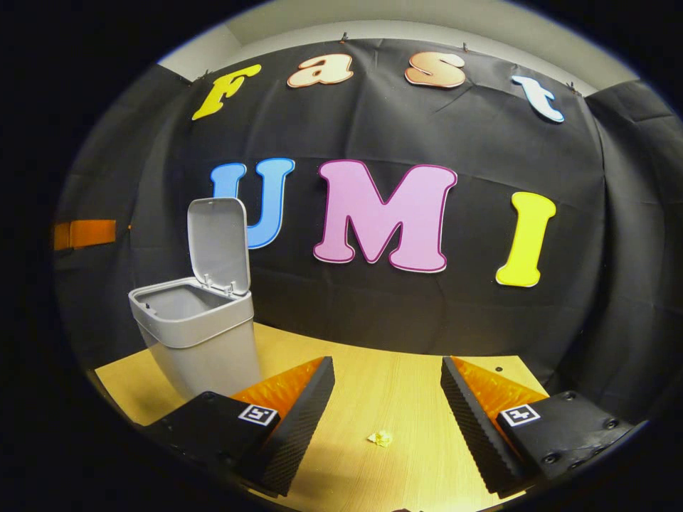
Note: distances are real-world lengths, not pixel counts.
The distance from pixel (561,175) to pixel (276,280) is 38.0 in.
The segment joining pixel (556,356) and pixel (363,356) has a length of 30.5 in.
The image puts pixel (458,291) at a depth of 21.5 in.
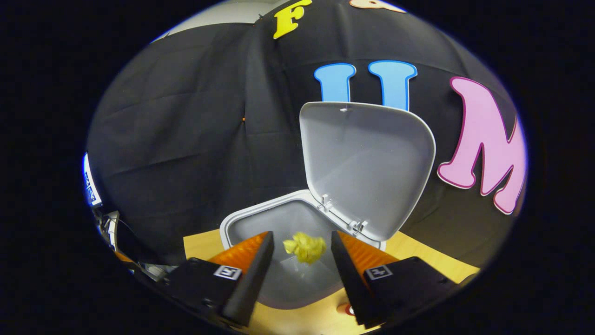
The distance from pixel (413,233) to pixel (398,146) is 19.6 in.
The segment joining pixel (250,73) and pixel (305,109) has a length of 22.4 in.
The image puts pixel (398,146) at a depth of 4.7 in.
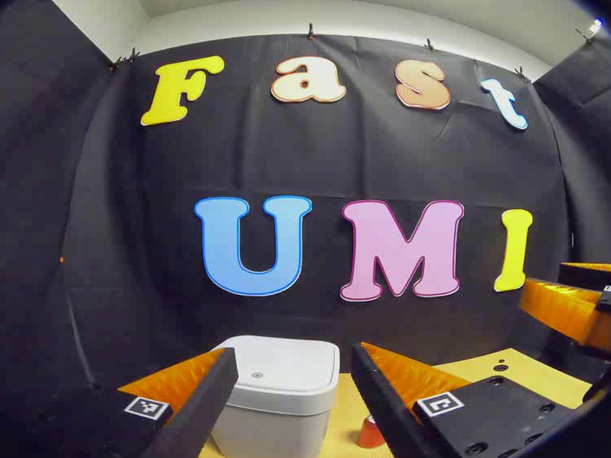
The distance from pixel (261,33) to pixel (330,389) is 46.9 in.
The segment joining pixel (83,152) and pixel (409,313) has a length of 46.2 in.
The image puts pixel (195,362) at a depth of 4.5 in.
